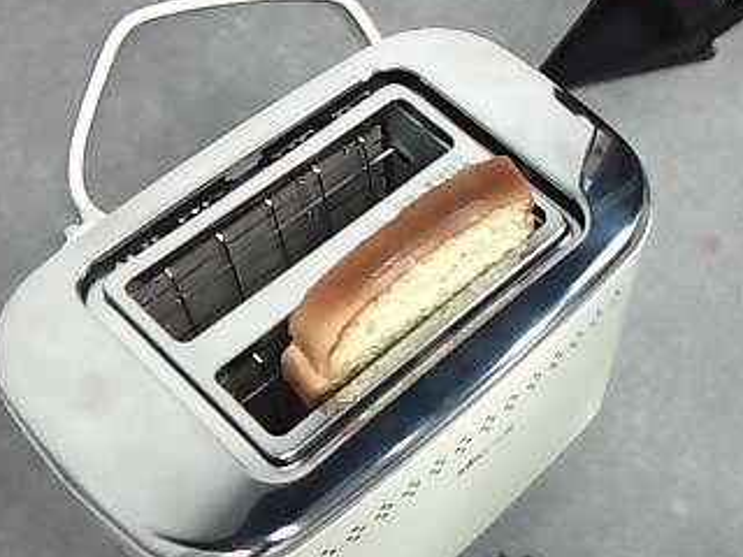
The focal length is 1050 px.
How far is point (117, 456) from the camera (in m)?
0.353
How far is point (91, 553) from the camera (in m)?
0.525
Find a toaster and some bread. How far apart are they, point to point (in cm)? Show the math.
Toaster: at (284, 518), depth: about 34.7 cm
Bread: at (474, 216), depth: about 36.7 cm
Gap in the image plane: about 12.0 cm
Depth gap = 36.7 - 34.7 = 2.0 cm
Total distance = sqrt(gap in the image plane^2 + depth gap^2) = sqrt(12.0^2 + 2.0^2) = 12.2 cm
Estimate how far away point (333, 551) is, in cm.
37.7
